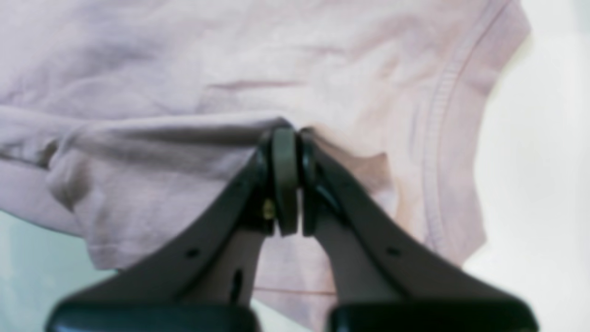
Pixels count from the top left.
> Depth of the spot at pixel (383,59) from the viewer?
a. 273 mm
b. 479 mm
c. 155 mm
c
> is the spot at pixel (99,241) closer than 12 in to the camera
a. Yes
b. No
a
